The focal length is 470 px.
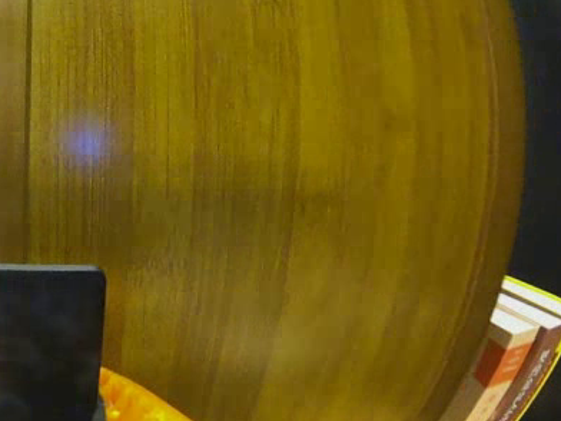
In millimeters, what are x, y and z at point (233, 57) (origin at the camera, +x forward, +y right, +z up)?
(179, -16, 69)

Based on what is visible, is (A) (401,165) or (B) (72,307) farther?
(A) (401,165)

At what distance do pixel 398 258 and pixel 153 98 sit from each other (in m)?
0.151

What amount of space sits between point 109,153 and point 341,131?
10.5 centimetres

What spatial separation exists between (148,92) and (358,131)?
0.100 meters

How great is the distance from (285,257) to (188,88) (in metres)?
0.092

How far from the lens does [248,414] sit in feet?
0.714

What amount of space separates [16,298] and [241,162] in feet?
0.360

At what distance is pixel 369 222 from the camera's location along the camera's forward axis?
222 millimetres

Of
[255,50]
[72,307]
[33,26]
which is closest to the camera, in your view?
[72,307]

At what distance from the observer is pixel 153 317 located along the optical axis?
183 millimetres

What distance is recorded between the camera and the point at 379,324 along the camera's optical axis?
0.239m

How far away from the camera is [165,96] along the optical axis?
0.552ft

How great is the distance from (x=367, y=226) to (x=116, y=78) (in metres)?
0.138

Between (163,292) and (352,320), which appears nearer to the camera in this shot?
(163,292)

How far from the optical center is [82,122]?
0.152 metres

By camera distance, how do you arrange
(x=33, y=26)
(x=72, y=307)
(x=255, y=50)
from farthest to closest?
(x=255, y=50) > (x=33, y=26) > (x=72, y=307)

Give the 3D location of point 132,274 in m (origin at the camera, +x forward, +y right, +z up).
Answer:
(0.173, -0.057, -0.029)

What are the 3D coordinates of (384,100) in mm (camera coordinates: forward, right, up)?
(214, 54, 54)

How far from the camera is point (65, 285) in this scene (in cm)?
11.1

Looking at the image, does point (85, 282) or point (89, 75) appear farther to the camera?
point (89, 75)

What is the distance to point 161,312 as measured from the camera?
7.25 inches

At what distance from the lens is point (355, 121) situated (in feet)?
0.689
